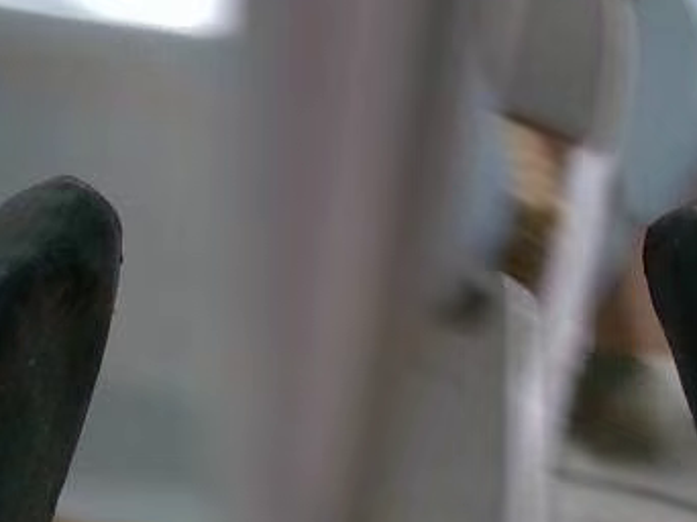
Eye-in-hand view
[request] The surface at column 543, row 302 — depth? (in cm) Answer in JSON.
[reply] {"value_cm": 69.3}
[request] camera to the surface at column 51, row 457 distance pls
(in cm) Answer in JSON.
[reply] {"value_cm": 8.4}
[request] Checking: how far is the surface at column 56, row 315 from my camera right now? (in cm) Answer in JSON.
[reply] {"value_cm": 8.1}
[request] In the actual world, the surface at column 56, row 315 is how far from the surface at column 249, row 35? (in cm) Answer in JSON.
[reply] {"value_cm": 10.6}
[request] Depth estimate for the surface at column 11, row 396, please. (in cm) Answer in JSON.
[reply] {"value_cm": 7.1}
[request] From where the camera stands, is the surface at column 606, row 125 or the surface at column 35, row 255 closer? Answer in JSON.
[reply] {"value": "surface at column 35, row 255"}
